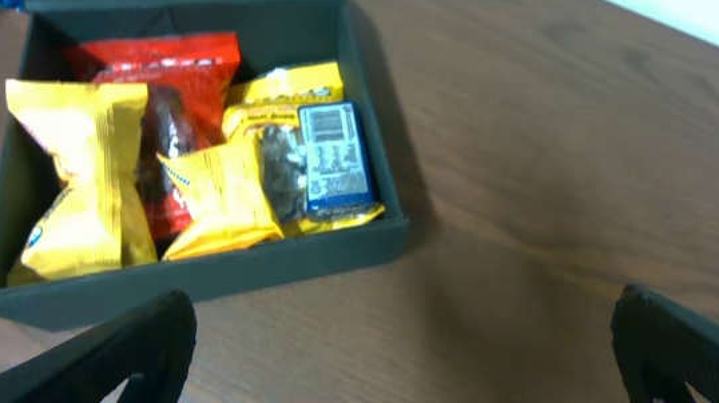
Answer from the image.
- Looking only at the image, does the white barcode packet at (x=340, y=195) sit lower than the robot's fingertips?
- No.
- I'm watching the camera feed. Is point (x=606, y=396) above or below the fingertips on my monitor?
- Below.
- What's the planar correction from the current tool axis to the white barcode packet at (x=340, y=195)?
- 3.5 centimeters to the left; 5.0 centimeters down.
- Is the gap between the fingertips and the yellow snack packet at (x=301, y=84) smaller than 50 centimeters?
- Yes.
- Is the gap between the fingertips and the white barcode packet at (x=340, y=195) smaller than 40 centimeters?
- Yes.
